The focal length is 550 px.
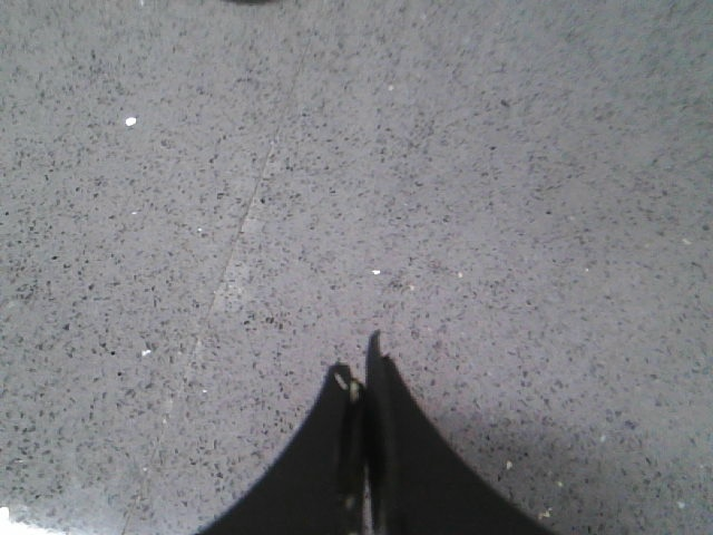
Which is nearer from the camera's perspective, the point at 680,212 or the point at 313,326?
the point at 313,326

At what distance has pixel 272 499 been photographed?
0.068 m

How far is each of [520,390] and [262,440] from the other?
0.117 metres

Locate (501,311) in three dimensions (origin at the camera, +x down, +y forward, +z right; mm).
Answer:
(28, 266, 72)

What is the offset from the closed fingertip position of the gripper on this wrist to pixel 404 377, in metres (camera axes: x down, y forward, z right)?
(0.024, 0.133, 0.021)

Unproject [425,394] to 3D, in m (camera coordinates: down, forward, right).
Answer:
(0.063, 0.247, 0.032)

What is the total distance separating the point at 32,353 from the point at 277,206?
13.1 centimetres

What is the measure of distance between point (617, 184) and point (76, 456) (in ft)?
0.970

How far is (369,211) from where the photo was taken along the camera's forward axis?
0.288m

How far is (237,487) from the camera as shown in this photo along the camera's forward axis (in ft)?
0.744

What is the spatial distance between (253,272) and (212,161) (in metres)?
0.070

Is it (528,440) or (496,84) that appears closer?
(528,440)

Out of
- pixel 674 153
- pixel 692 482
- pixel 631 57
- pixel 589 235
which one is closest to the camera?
pixel 692 482

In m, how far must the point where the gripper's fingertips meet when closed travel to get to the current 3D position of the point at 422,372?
0.140

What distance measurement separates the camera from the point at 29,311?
25.6cm

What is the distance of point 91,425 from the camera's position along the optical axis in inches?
9.25

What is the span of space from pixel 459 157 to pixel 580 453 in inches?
6.28

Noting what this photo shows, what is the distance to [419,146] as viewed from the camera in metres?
0.307

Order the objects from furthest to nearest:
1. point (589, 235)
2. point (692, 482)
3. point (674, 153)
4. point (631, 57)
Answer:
1. point (631, 57)
2. point (674, 153)
3. point (589, 235)
4. point (692, 482)

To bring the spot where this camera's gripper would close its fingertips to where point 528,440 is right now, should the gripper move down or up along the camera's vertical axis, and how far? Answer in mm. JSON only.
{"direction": "down", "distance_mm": 49}

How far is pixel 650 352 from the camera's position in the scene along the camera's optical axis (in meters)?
0.261

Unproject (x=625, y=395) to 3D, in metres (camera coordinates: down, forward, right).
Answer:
(0.064, 0.251, 0.124)

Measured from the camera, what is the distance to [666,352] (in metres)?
0.261

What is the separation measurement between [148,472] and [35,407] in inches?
2.29

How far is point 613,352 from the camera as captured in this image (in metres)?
0.260

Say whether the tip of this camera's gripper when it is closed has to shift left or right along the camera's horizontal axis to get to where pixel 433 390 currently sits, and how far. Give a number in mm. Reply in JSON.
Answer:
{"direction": "right", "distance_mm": 34}

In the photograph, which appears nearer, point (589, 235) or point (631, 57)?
point (589, 235)
